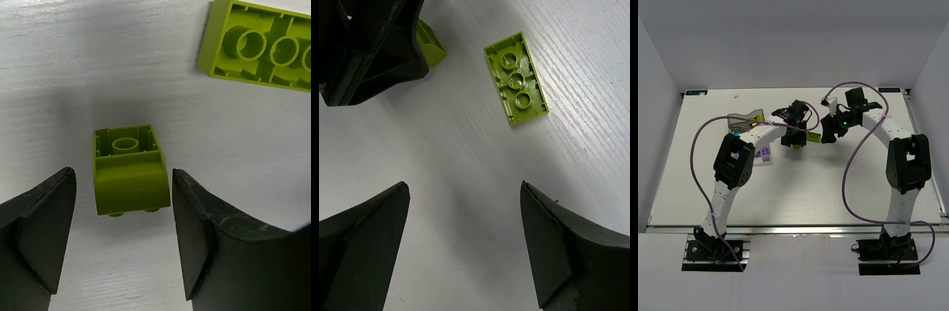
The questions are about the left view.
Input: The flat lime lego at (280, 46) sits on which side of the fingers, left or right?
Output: right
Input: Determine how far the end effector tips are from the small lime green lego at (128, 169). Use cm. Round it.
Output: ~2 centimeters
Input: Would a 5 centimeters advance of the TCP along its approach vector fall short of the flat lime lego at (280, 46)? Reply YES or NO.
Output: NO
